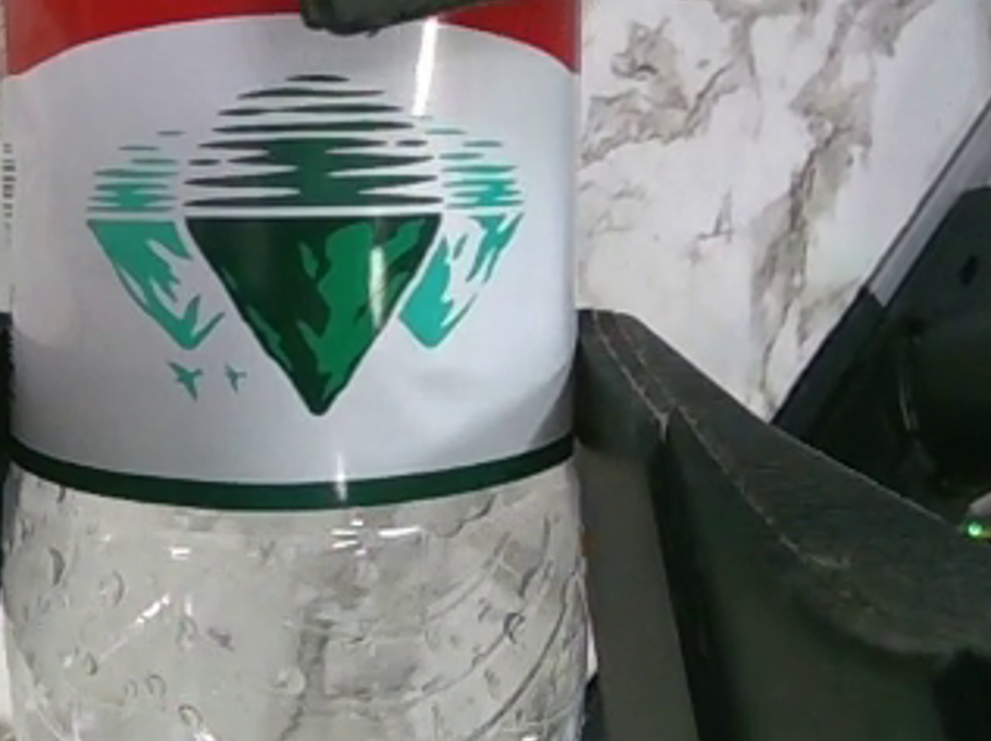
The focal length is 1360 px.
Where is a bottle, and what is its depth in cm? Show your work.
Location: (289, 576)
Edges: (12, 158), (574, 152)
Size in pixels = sqrt((574 - 12)^2 + (158 - 152)^2) = 562 px
True size ≈ 5.1 cm
Depth = focal length * true size / size in pixels = 1360 * 5.1 / 562 = 12.3 cm
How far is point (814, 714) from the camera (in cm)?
7.2
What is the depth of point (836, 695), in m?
0.07
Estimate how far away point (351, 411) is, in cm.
11.3
